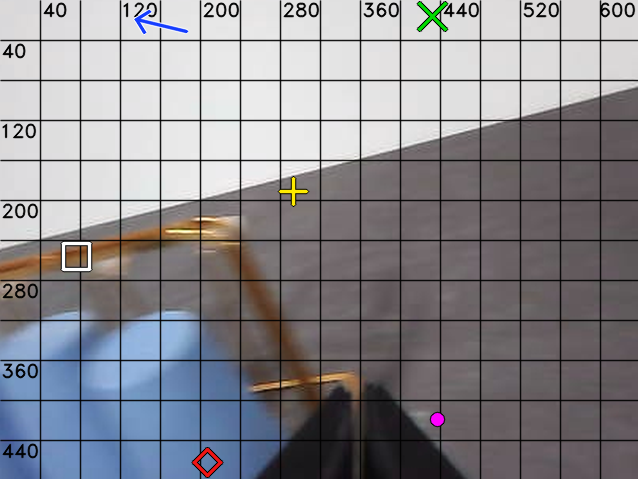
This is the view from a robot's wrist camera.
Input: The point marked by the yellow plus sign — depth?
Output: About 30.9 inches
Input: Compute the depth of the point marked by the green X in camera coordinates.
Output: About 27.5 inches
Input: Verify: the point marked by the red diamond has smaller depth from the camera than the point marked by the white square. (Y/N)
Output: Y
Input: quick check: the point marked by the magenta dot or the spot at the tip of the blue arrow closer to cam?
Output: The point marked by the magenta dot
